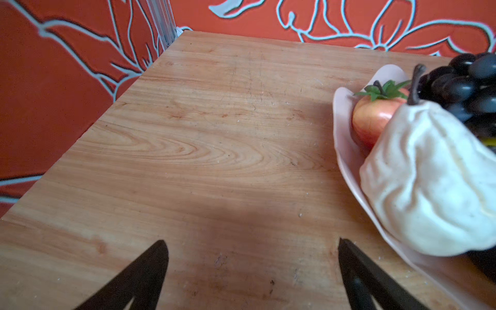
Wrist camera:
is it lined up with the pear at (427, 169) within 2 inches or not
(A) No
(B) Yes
A
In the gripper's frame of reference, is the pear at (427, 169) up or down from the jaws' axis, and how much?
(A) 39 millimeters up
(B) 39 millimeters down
A
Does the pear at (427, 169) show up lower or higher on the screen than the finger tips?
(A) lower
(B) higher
B
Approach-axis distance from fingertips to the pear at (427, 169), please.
14 millimeters
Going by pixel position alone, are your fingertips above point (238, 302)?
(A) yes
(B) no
A
